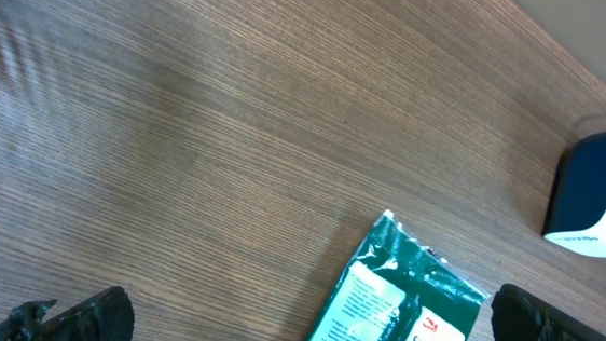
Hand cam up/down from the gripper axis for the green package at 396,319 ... Down
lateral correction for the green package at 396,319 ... 65 millimeters to the right
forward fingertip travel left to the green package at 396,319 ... 129 millimeters
